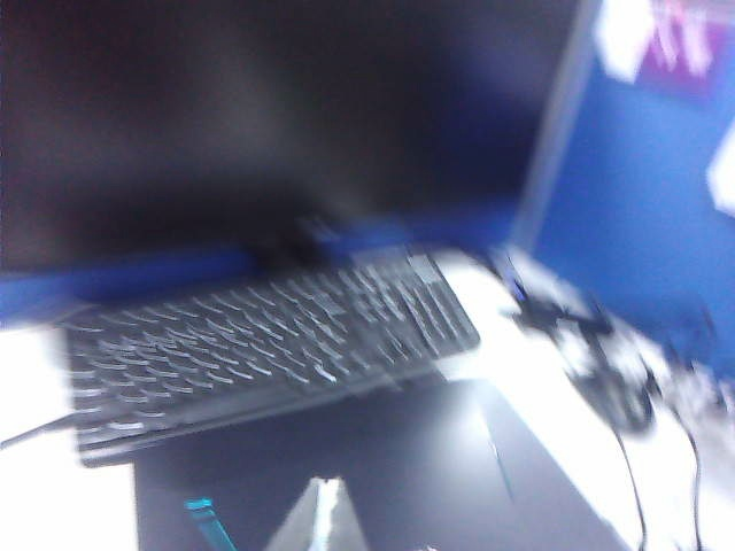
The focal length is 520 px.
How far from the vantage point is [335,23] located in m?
0.423

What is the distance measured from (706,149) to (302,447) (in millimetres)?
627

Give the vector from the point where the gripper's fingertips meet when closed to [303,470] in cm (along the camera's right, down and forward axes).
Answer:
(-5.1, 12.1, 33.4)

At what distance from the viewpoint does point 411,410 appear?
50.5 centimetres

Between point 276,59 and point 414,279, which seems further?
point 414,279

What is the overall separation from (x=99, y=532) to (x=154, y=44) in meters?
0.355

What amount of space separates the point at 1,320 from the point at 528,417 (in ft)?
1.848

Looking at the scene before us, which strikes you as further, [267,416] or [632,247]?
[632,247]

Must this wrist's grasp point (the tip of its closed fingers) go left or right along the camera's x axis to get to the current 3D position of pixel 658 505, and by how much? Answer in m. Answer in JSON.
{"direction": "right", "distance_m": 0.274}

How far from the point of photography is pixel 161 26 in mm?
363

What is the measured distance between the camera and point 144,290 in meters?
0.602

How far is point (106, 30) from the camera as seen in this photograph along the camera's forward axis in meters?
0.347

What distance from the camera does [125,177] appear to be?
414 millimetres

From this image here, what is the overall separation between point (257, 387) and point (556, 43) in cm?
46.7

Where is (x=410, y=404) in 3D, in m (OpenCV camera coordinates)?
(0.033, 0.125, 0.511)

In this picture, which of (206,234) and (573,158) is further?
(573,158)

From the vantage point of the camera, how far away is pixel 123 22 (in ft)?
1.146

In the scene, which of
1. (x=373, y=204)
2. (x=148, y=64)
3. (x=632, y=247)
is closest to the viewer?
(x=148, y=64)

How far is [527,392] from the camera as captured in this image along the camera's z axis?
59.4 centimetres

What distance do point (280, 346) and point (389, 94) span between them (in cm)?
27.0

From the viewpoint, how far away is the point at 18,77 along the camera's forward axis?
33.9 cm

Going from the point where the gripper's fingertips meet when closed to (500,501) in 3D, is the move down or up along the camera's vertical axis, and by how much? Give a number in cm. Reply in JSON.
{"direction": "down", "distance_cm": 14.9}

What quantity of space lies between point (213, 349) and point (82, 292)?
17.9cm

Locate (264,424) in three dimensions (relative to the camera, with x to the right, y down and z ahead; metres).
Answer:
(-0.100, 0.130, 0.462)

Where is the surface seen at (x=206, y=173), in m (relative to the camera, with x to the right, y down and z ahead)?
(-0.146, -0.088, 0.445)

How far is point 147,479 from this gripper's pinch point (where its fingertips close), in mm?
366

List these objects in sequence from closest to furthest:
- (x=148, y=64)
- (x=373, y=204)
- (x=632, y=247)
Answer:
(x=148, y=64)
(x=373, y=204)
(x=632, y=247)
